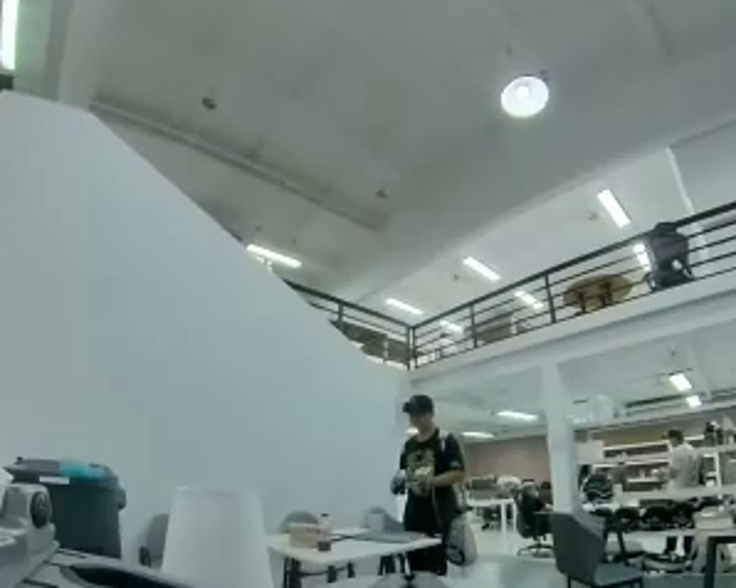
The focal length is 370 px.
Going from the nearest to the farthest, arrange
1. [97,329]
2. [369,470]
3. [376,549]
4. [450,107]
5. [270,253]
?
1. [376,549]
2. [97,329]
3. [369,470]
4. [450,107]
5. [270,253]

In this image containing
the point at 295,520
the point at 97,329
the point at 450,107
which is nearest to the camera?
the point at 97,329

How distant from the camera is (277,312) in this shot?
9.997ft

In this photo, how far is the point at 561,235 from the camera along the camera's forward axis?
20.812ft

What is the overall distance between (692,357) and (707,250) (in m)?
1.314

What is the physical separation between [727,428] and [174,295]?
4.850 m

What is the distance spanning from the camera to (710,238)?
10.707ft

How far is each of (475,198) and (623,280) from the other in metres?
2.483

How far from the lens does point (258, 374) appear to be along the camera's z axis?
269.8 centimetres

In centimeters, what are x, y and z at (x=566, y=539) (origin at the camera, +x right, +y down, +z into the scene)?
(108.2, 129.3, 155.7)

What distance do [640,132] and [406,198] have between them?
12.198ft

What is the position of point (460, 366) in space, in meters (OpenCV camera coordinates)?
(1.237, 0.949, 4.835)

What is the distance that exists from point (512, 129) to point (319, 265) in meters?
4.626

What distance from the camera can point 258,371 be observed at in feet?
8.884

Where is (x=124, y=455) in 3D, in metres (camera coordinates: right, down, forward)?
(-1.448, 0.857, 1.867)

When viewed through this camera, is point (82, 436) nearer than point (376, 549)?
No

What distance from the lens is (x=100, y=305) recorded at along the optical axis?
212.2 cm

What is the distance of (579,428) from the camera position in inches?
138.94

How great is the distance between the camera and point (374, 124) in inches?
215.16

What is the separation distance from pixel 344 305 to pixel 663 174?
16.994ft

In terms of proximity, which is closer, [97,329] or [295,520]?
[97,329]

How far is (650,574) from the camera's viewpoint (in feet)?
6.911

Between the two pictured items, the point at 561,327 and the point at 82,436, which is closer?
the point at 82,436
